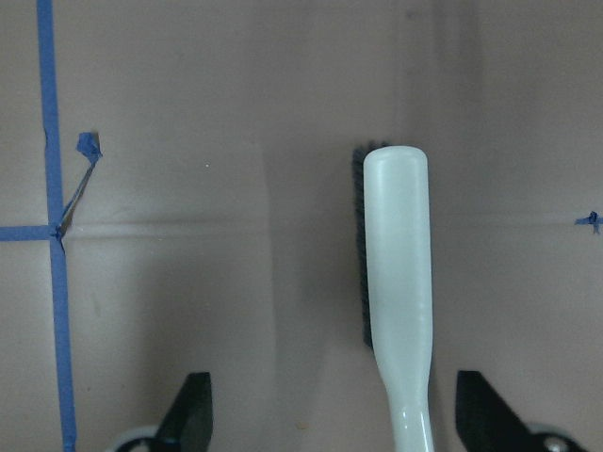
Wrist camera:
The point at 321,374 lies at roughly 29cm from the camera.
In this image, the depth of the point at 10,385 is roughly 27cm.
In camera coordinates, the point at 245,404 has a depth of 28cm.
The 3D distance between the point at 144,250 and the point at 318,298 comes to 11cm.
